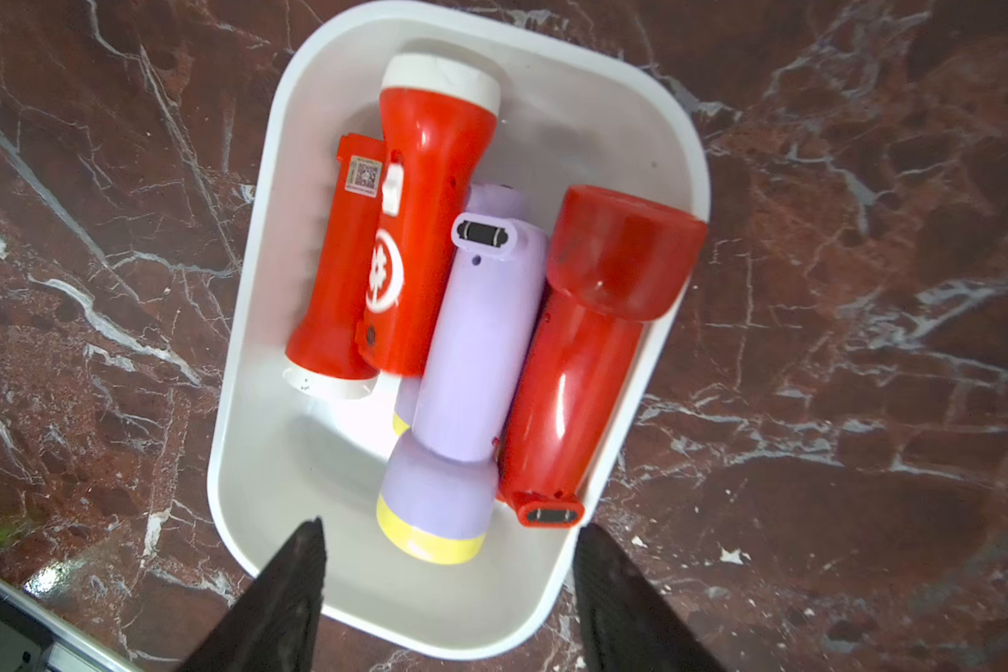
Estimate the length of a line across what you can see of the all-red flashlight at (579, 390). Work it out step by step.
True size: about 11.9 cm
Endpoints: (536, 527), (640, 198)
Size in pixels = sqrt((640 - 536)^2 + (527 - 198)^2) = 345 px
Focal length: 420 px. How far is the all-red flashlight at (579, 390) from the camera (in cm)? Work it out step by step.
Depth = focal length * true size / size in pixels = 420 * 11.9 / 345 = 14.5 cm
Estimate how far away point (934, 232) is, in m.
0.193
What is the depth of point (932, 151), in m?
0.187
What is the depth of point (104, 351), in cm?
26.9
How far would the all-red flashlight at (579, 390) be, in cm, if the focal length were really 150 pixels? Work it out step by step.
Depth = focal length * true size / size in pixels = 150 * 11.9 / 345 = 5.2 cm
